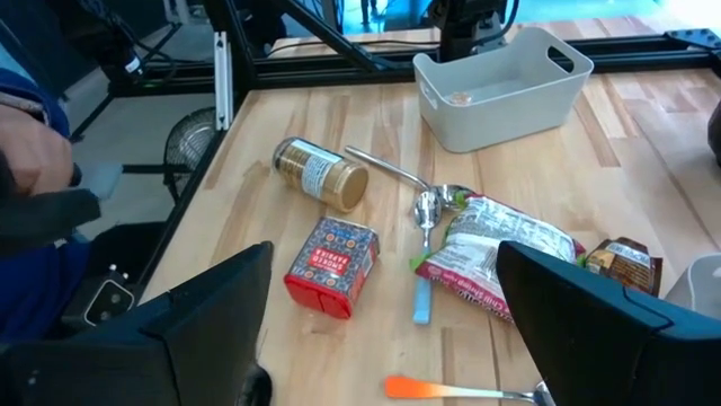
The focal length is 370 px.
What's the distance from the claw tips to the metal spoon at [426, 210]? 31.4 cm
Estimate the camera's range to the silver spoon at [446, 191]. 42.0 cm
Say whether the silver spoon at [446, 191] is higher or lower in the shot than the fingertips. Higher
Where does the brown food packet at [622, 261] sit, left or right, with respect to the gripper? Right
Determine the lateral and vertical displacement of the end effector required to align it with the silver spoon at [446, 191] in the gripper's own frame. 9.0 cm right and 8.2 cm down
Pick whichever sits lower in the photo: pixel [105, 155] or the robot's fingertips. The robot's fingertips
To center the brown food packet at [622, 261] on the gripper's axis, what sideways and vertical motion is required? 22.0 cm right and 10.5 cm down
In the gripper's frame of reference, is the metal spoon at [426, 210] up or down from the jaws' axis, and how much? 10.1 cm down
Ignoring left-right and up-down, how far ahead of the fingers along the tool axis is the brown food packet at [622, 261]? 18.2 cm
